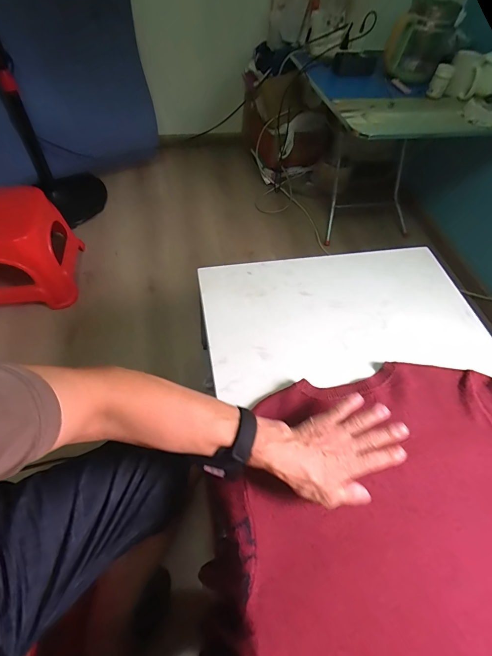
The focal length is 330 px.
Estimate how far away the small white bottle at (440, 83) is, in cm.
97.2
